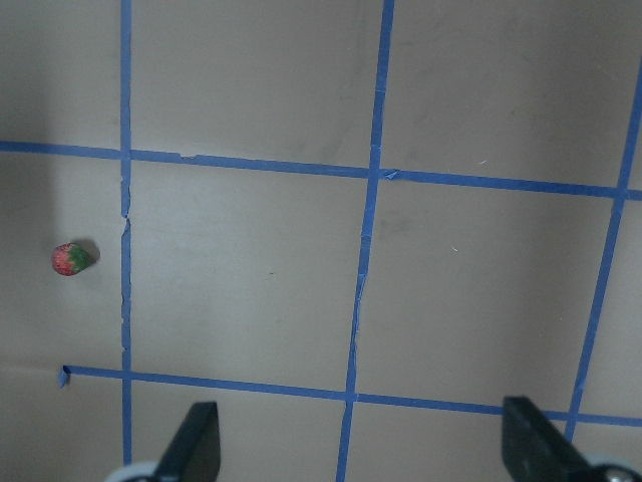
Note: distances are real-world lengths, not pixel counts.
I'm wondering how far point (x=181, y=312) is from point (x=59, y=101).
roughly 24cm
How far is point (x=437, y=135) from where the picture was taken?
roughly 44cm
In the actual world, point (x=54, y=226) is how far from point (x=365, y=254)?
roughly 32cm
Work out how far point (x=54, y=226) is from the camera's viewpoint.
roughly 48cm
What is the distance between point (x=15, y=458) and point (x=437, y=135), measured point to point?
roughly 59cm
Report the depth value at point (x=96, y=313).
roughly 50cm
